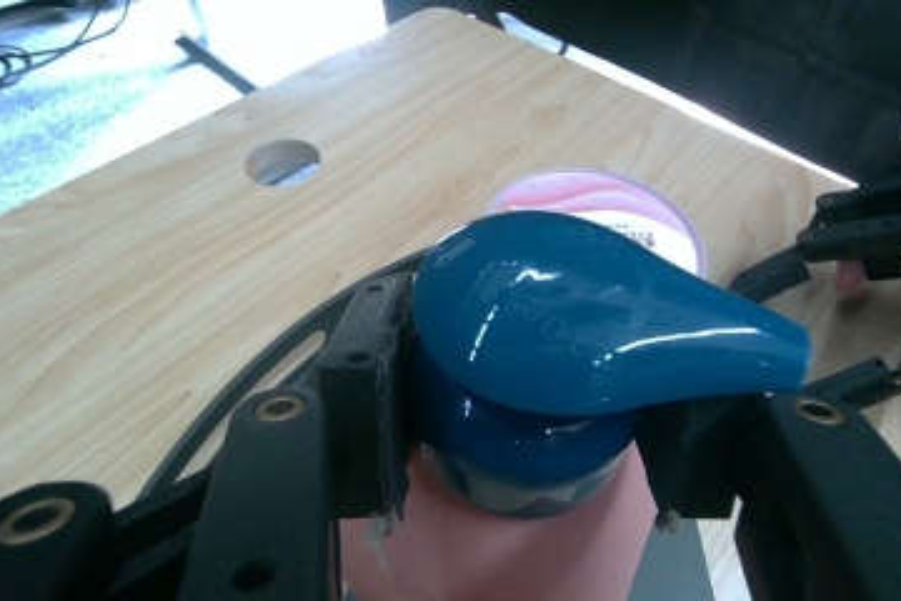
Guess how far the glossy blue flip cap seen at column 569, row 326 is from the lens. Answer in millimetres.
76 millimetres
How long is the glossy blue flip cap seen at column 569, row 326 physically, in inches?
2.2 inches
